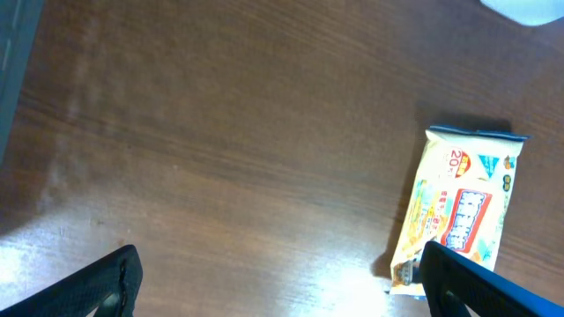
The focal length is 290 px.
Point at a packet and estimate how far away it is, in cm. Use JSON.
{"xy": [464, 177], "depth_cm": 32.7}
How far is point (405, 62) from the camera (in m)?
0.333
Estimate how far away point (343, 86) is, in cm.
32.7
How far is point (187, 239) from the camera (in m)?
0.331
